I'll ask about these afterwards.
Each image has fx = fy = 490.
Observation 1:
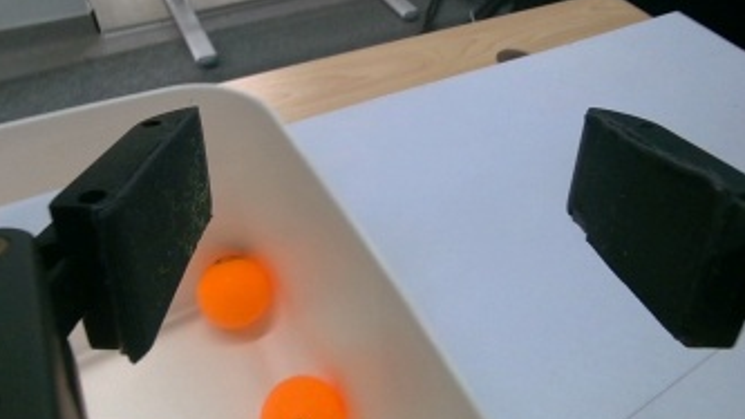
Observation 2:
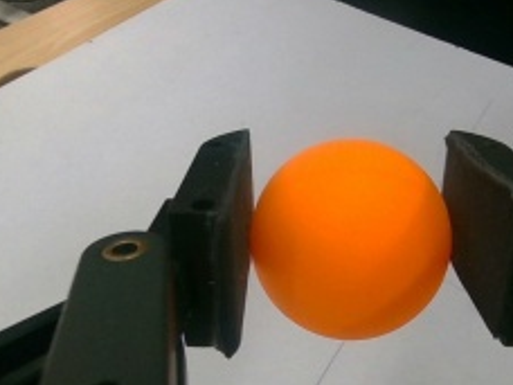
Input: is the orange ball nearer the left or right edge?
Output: right
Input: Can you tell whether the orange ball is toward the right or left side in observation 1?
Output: left
